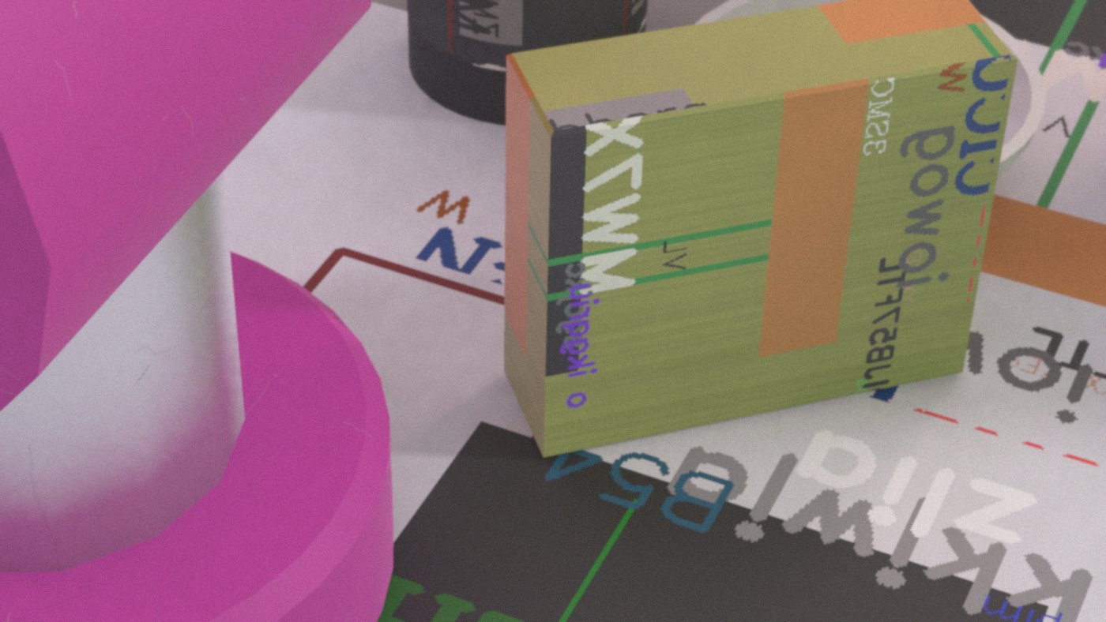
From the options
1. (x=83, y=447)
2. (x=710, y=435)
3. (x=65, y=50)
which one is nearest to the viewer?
(x=65, y=50)

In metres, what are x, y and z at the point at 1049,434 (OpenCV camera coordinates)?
(0.097, 0.024, 0.450)

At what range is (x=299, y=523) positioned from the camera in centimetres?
37.8

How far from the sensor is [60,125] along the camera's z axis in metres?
0.290

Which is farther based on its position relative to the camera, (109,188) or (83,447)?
(83,447)

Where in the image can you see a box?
[746,214]

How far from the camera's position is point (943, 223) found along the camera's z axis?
43.5 cm

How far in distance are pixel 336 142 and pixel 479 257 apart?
0.173ft

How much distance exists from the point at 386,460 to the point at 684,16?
0.204m

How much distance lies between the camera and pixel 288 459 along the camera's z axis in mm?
389

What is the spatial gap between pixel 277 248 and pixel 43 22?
0.202 meters

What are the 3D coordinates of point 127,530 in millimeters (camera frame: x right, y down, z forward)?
(-68, 35, 371)

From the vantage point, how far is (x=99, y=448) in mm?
357

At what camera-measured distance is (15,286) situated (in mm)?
296

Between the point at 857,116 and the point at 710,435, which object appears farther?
the point at 710,435

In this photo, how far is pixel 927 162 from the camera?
42.4 centimetres

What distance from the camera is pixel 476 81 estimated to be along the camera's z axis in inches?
20.51

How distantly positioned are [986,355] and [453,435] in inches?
4.34
